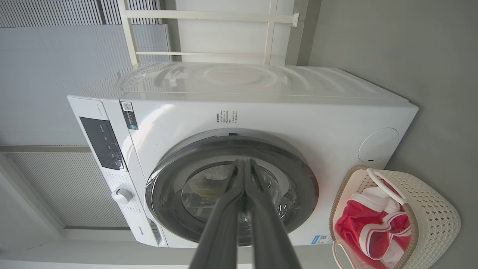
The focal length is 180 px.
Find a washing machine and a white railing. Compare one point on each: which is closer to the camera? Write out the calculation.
Washing machine: at (176, 118), depth ≈ 38.2 cm
White railing: at (271, 18), depth ≈ 92.6 cm
Compare the depths: 38.2 < 92.6
Closer to the camera: washing machine
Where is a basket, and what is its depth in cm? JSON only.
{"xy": [434, 218], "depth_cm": 30.4}
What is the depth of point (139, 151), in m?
0.433
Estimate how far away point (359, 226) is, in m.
0.394
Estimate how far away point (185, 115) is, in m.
0.379
